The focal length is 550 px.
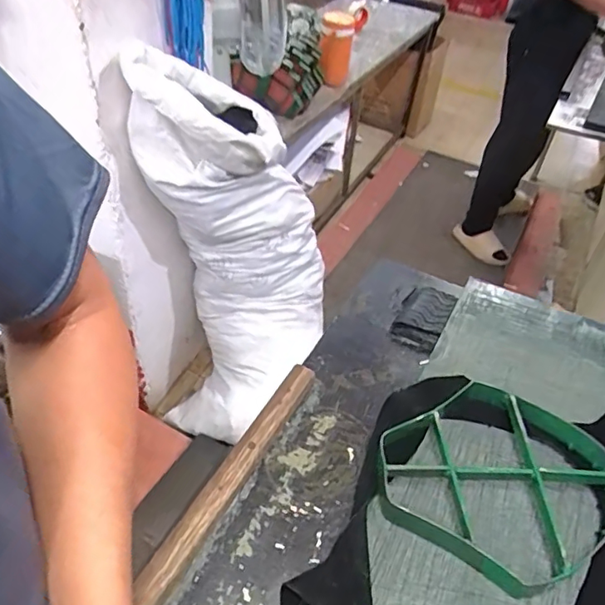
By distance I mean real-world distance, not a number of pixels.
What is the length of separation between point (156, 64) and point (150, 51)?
0.029m

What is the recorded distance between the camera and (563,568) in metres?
0.473

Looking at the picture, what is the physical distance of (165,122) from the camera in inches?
44.51

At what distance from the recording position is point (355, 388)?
0.666m

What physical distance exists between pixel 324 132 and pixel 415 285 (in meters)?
1.504

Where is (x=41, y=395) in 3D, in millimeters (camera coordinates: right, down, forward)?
(-169, 60, 354)

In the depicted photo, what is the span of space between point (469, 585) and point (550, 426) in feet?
0.655

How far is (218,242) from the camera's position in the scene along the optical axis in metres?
1.436

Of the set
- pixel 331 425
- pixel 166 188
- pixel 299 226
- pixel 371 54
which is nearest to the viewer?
pixel 331 425

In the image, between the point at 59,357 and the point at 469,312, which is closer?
the point at 59,357

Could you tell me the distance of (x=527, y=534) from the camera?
520mm

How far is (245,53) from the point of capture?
5.443 ft

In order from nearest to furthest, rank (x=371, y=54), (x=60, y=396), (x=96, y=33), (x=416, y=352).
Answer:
(x=60, y=396) < (x=416, y=352) < (x=96, y=33) < (x=371, y=54)

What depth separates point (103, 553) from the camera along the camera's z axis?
329 millimetres

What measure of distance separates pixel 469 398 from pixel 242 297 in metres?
1.018

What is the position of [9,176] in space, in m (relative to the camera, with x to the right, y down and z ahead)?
(-0.148, -0.064, 0.275)

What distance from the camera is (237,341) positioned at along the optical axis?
5.280 ft

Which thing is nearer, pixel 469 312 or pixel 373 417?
pixel 373 417

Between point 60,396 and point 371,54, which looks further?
point 371,54

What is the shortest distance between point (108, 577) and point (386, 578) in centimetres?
25.9

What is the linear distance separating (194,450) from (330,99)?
1.281 m

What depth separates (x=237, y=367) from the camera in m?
1.628

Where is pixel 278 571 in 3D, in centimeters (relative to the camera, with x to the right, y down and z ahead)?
(-2.2, 24.6, 50.0)
